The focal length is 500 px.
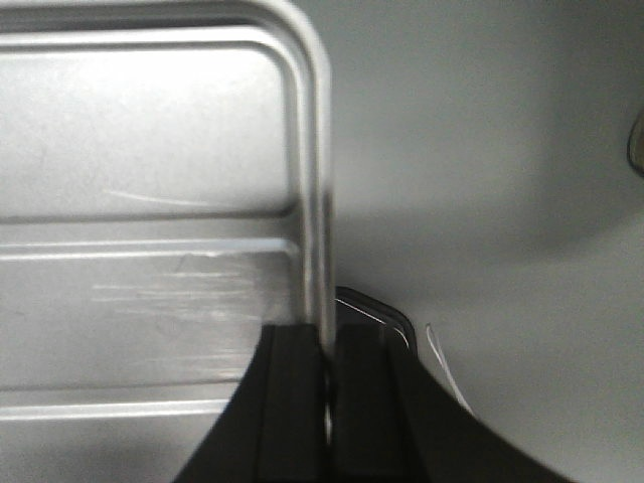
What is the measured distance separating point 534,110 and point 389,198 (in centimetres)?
31.2

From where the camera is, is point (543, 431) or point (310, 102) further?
point (543, 431)

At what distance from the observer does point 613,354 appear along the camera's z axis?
0.99m

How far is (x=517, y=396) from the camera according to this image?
0.97m

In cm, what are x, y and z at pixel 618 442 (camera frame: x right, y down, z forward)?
(61.3, 44.8, 103.2)

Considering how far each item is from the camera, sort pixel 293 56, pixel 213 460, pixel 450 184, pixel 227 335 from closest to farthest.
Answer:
1. pixel 213 460
2. pixel 293 56
3. pixel 227 335
4. pixel 450 184

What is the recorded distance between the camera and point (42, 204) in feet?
0.40

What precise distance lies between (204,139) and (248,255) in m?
0.03

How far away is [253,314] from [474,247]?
2.898ft

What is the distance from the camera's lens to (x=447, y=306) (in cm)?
99.5

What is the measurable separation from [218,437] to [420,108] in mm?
906

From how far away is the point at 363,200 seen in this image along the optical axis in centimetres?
99.5

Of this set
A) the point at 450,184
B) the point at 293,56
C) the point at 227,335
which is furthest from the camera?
the point at 450,184

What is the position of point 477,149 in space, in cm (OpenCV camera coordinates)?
(28.9, -14.2, 92.5)

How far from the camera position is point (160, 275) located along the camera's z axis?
135 mm

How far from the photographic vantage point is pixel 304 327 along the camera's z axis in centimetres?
11.0

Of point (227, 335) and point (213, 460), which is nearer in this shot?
point (213, 460)

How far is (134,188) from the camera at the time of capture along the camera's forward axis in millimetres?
121

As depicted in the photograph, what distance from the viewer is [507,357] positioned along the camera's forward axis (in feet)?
3.19

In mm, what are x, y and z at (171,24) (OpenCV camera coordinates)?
(-32, -43, 108)

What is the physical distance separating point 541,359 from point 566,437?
18.0cm

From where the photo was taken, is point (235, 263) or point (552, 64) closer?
point (235, 263)

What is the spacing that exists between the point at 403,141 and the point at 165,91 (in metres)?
0.85
